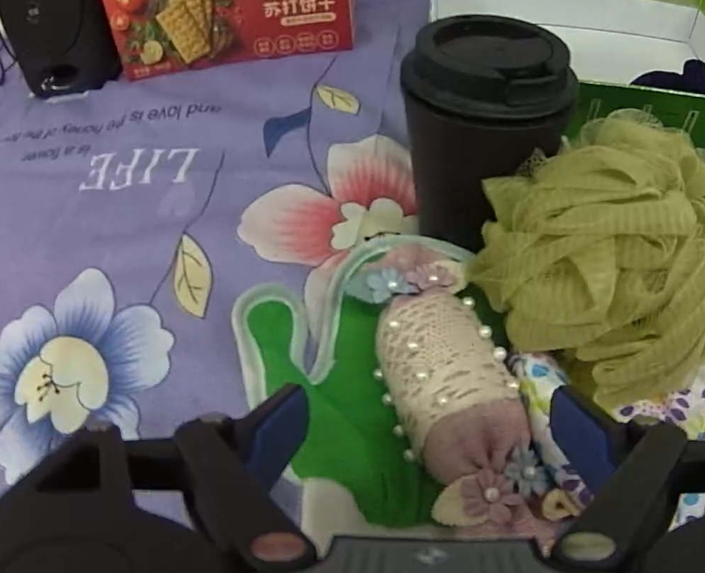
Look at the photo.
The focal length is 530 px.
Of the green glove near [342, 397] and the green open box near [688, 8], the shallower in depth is the green glove.
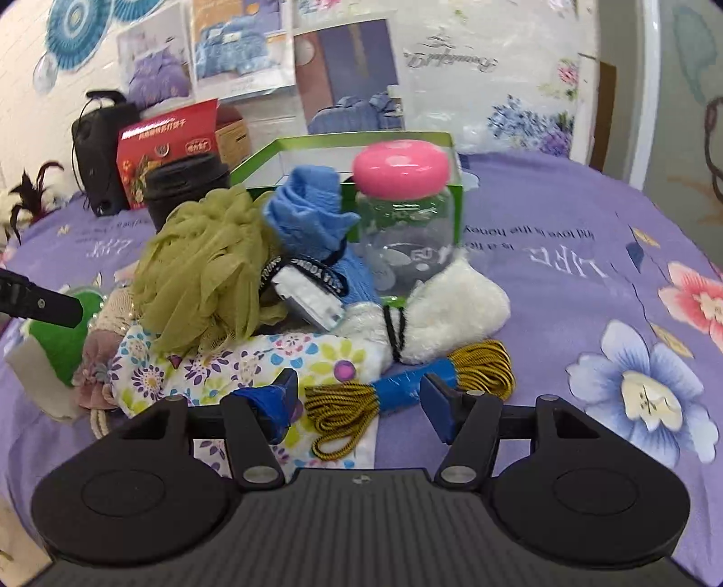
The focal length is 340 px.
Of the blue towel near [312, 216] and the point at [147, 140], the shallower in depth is the blue towel near [312, 216].
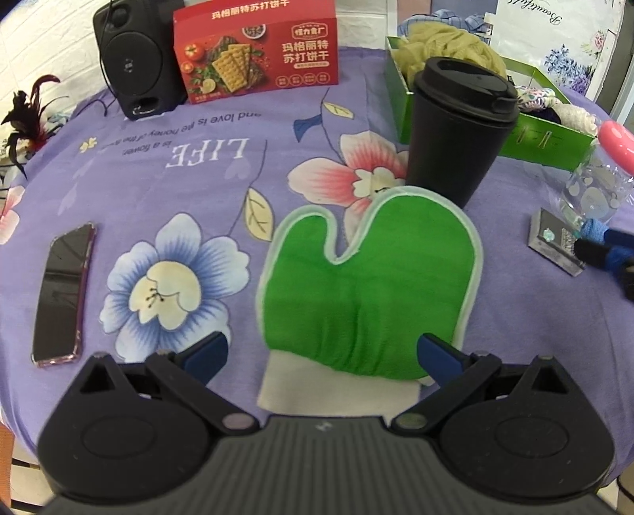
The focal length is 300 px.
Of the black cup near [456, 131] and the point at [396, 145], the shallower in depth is the black cup near [456, 131].
